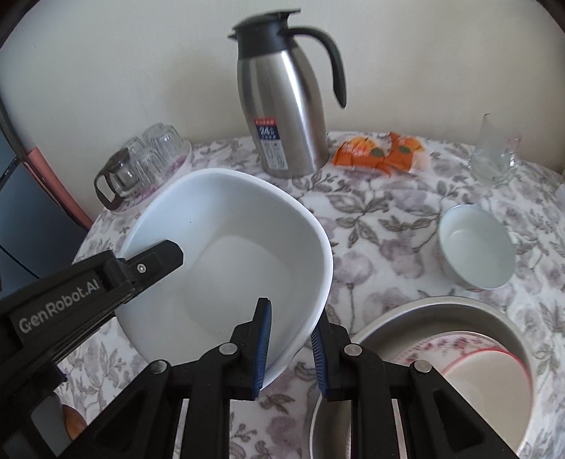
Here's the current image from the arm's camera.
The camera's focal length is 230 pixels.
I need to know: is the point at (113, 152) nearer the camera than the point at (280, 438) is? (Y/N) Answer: N
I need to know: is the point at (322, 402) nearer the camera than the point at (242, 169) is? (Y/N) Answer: Y
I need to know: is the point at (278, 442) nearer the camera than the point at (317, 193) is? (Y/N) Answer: Y
